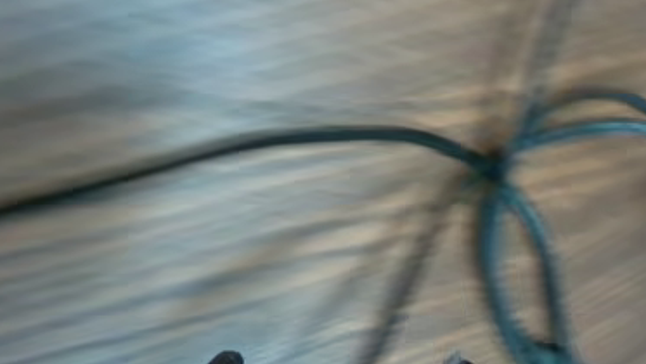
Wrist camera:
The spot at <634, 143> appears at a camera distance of 8.9 in.
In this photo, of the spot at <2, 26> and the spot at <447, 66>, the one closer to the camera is the spot at <2, 26>.
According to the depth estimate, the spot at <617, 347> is 9.4 in from the camera.
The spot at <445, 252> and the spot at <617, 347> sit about 4.1 in from each other.
